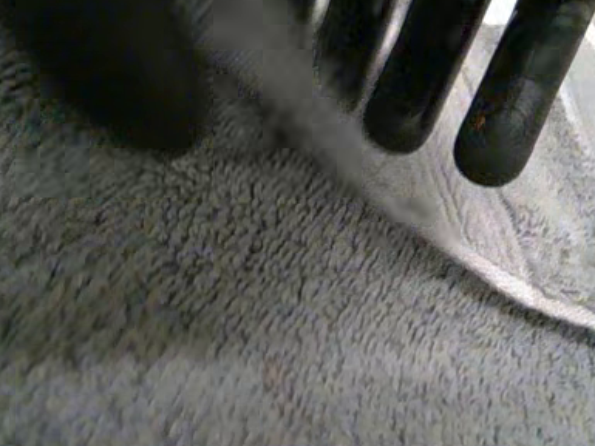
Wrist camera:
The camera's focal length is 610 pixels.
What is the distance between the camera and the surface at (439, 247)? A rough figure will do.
About 14 centimeters.
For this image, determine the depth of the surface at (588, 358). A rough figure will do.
The depth is 15 centimeters.
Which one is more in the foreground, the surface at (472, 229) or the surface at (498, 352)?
The surface at (498, 352) is the nearer one.
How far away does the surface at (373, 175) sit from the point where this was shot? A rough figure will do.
About 14 centimeters.
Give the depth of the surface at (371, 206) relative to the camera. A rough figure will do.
I'd say 13 centimeters.
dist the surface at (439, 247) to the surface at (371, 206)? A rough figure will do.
They're about 2 centimeters apart.
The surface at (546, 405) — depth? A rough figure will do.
It's about 12 centimeters away.
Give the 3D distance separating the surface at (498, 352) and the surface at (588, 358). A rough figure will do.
Just about 3 centimeters.
